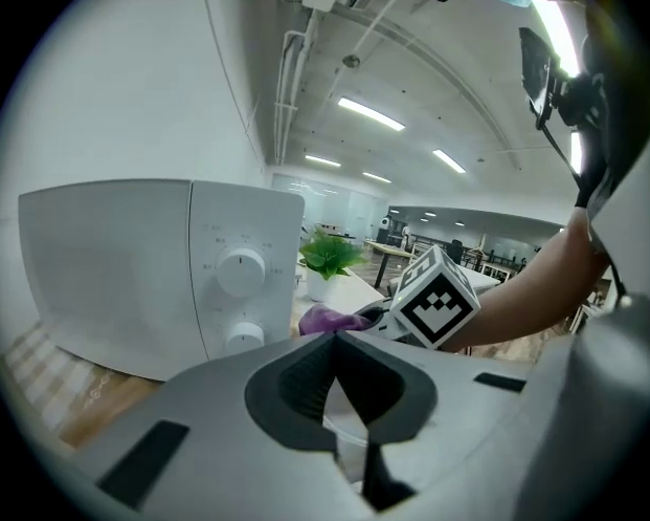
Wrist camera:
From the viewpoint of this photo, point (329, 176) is 5.22 meters away.
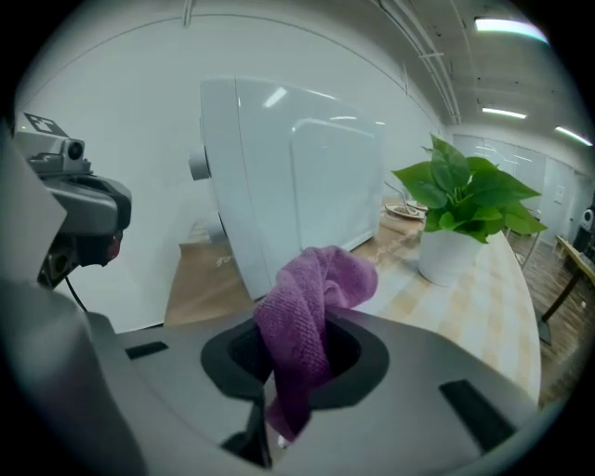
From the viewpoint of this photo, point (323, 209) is 0.18 meters away.
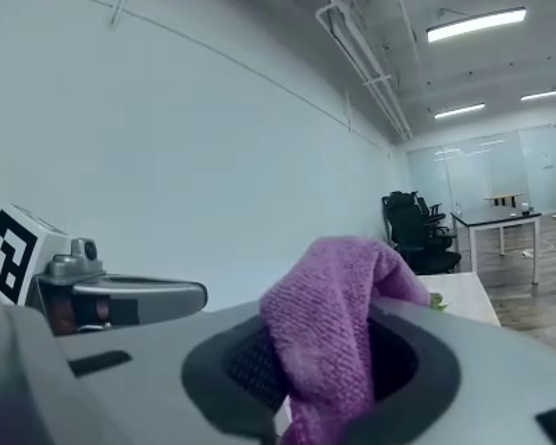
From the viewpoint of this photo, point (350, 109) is 2.59 meters away.
